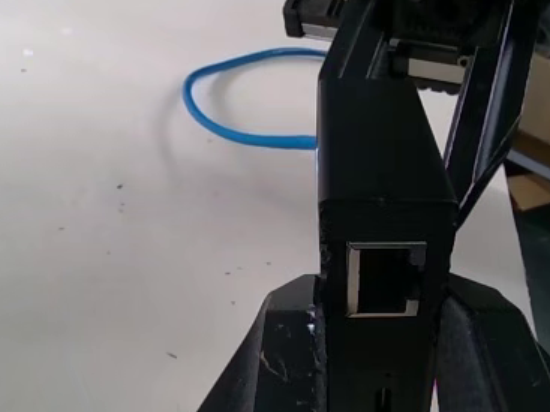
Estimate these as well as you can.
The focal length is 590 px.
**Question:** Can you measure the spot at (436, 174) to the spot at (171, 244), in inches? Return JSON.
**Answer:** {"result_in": 6.9}

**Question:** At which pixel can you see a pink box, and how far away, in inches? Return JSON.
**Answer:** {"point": null, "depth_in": null}

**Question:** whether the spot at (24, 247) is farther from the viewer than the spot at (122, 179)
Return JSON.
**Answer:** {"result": false}

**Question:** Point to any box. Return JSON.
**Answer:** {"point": [381, 170]}

